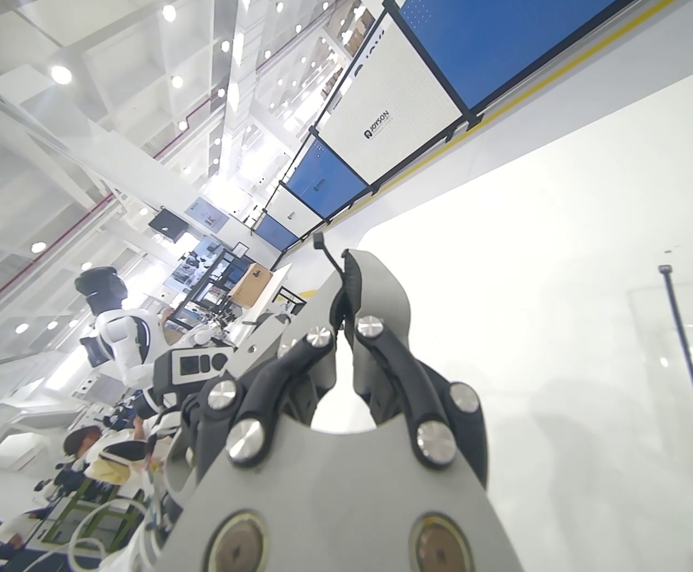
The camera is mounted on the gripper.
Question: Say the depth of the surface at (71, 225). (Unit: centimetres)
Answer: 512.4

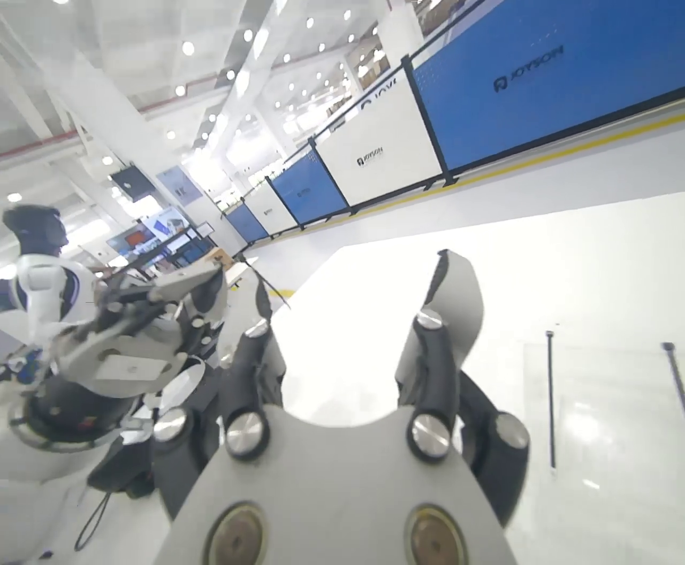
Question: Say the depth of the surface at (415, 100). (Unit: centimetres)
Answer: 204.1

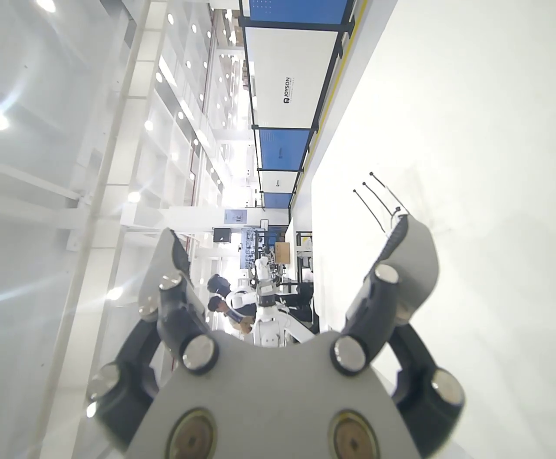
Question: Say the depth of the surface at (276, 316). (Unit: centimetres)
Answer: 68.1

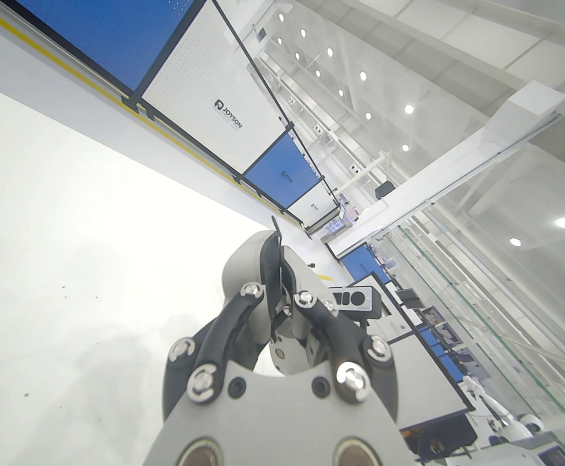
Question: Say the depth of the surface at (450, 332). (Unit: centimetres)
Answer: 356.4

